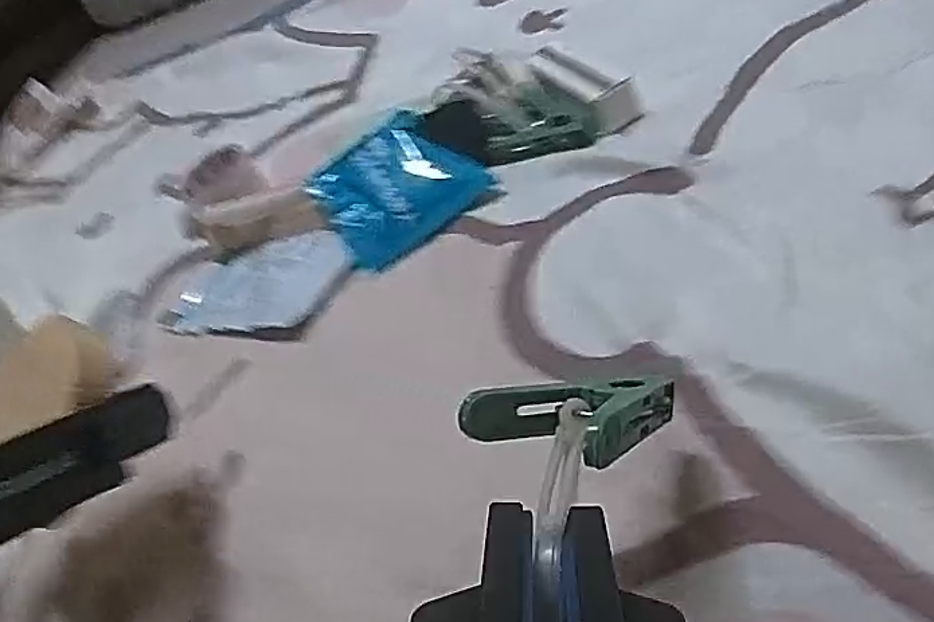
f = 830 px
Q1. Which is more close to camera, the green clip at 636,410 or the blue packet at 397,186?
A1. The green clip is closer to the camera.

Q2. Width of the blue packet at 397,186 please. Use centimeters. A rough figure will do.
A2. 6 cm wide.

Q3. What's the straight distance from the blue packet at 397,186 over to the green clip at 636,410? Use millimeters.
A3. Approximately 196 mm.

